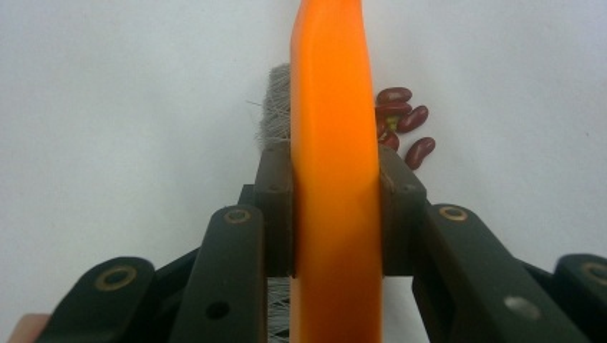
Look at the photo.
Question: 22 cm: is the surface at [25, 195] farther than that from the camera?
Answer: Nope.

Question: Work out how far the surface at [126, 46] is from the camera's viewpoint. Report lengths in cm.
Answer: I'd estimate 16.8 cm.

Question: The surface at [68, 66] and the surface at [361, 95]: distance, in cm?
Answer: They're about 17.4 cm apart.

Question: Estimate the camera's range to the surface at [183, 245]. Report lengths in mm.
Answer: Close to 145 mm.

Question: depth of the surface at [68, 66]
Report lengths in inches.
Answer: 6.7 in or so.

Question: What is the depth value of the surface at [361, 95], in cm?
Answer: 8.3 cm, roughly.

